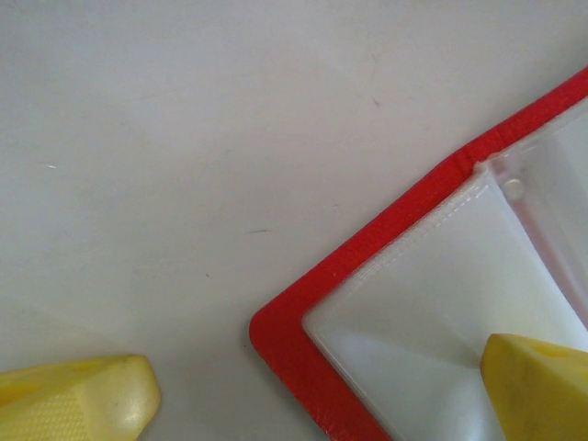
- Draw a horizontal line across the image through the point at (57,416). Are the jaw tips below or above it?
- above
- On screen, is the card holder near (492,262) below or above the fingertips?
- above
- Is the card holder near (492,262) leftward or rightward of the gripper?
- right
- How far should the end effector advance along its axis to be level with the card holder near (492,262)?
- 12 mm
